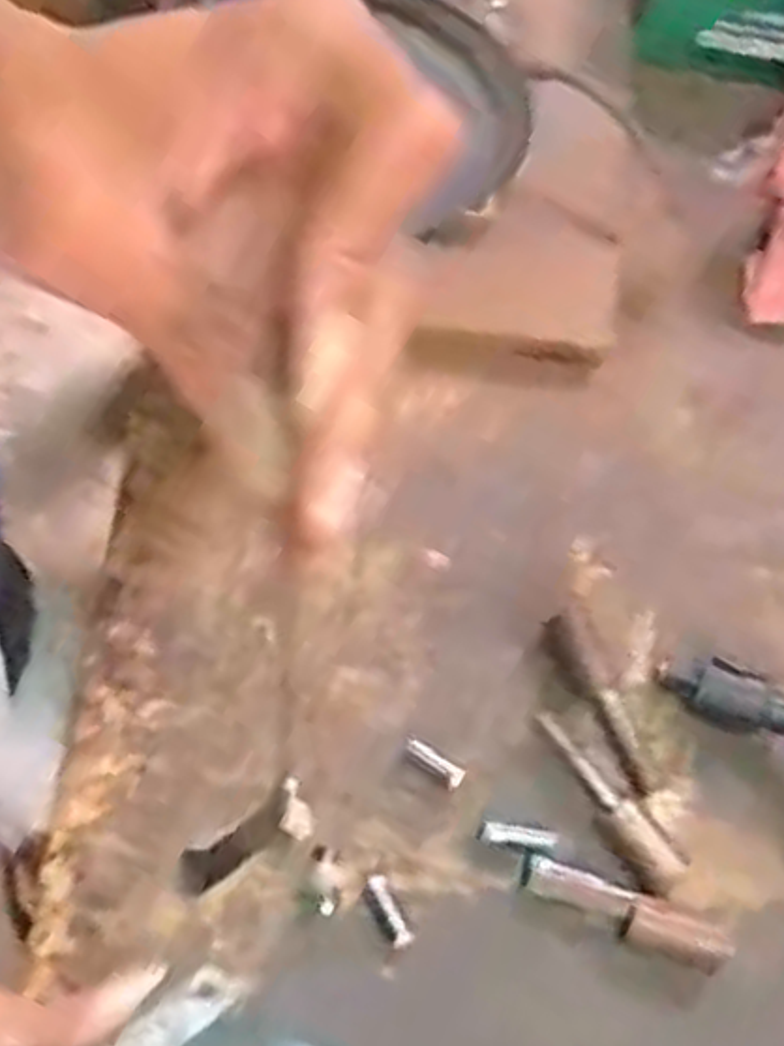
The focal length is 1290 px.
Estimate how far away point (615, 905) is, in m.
0.48
